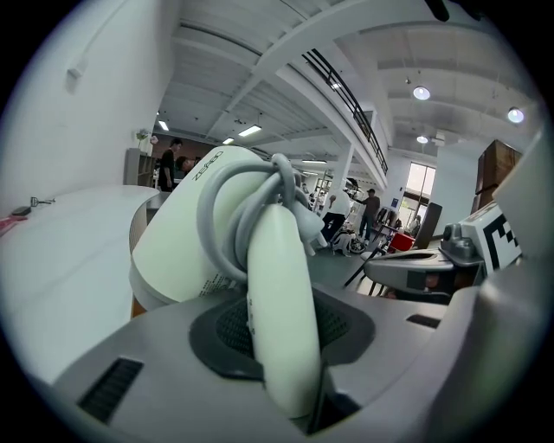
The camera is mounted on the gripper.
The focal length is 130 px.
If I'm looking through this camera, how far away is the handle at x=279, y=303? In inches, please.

2.5 inches.

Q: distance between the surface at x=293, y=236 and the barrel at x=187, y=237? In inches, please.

3.0 inches.

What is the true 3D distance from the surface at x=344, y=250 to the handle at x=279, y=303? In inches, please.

104.1 inches.

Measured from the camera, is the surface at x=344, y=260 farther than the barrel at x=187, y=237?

Yes.

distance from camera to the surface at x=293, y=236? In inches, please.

3.5 inches.

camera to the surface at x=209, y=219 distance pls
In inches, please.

2.8 inches.

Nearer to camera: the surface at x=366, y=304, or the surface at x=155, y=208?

The surface at x=366, y=304.

